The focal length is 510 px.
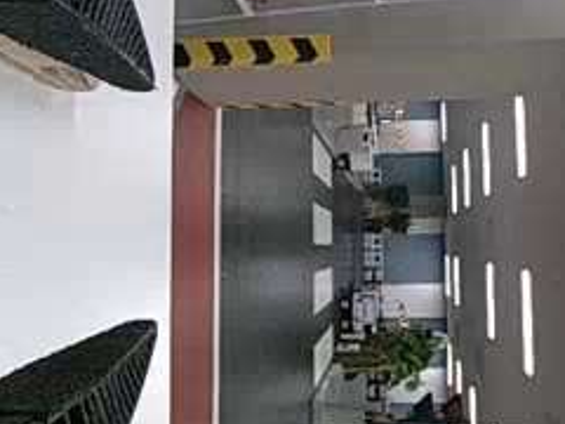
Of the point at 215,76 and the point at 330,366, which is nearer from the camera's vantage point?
the point at 215,76

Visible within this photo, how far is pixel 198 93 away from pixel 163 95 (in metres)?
2.272

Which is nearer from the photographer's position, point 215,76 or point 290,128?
point 215,76

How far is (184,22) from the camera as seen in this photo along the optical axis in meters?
2.291

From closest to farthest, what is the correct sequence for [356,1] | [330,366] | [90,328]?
[90,328] < [356,1] < [330,366]

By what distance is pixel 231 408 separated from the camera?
3.551 metres

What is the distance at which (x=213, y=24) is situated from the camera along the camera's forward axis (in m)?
2.272

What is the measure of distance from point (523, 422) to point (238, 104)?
5.704m

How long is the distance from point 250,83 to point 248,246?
64.24 inches

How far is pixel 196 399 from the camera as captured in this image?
9.754 feet

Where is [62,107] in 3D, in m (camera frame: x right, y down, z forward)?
(-0.170, -0.082, 0.424)

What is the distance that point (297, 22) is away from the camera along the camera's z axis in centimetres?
220.2

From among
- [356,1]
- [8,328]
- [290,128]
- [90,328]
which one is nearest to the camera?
[8,328]

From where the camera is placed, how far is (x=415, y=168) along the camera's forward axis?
10119mm

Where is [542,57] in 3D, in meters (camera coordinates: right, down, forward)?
(1.160, -0.691, 2.132)

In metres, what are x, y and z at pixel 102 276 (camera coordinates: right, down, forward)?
(-0.156, 0.057, 0.476)

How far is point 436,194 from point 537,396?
5.055m

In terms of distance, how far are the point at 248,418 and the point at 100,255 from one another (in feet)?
12.257

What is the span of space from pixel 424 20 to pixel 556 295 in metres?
3.943

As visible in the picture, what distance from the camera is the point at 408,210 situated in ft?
33.082

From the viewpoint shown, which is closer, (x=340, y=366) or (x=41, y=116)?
(x=41, y=116)

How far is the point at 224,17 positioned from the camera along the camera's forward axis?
7.362 feet

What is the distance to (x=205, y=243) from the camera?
3.109m
